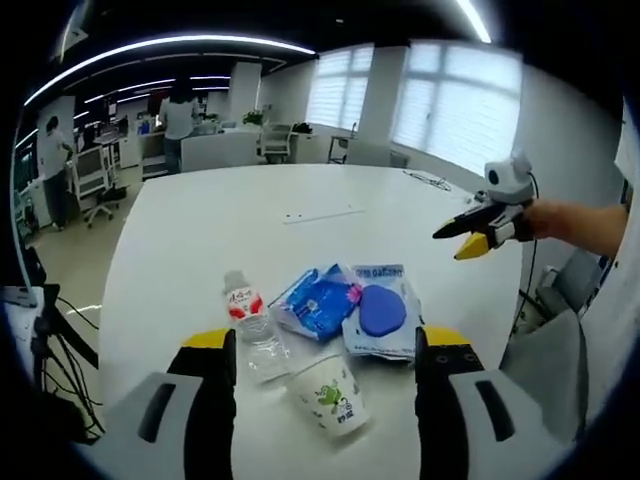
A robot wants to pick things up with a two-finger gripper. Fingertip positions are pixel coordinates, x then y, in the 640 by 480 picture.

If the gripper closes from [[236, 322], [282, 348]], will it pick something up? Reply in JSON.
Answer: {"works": false, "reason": "finger_hits_object"}

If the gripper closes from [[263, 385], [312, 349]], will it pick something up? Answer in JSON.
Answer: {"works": false, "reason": "misses"}

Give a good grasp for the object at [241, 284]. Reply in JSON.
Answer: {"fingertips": [[223, 325], [272, 310]]}

